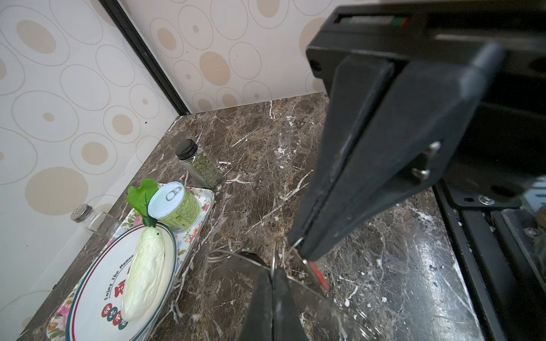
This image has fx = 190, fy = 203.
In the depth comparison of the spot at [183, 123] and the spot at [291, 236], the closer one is the spot at [291, 236].
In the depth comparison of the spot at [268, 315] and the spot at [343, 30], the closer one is the spot at [268, 315].
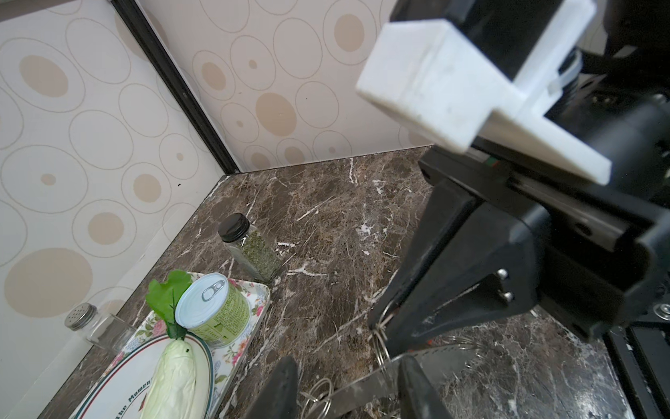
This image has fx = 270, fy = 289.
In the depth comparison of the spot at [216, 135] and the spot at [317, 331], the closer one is the spot at [317, 331].
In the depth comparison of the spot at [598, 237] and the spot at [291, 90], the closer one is the spot at [598, 237].
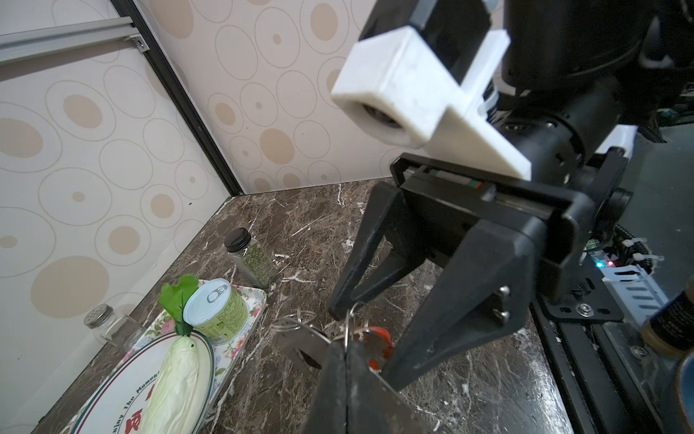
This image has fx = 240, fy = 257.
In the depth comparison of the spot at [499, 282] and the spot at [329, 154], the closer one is the spot at [499, 282].
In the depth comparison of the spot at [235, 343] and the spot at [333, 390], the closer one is the spot at [333, 390].
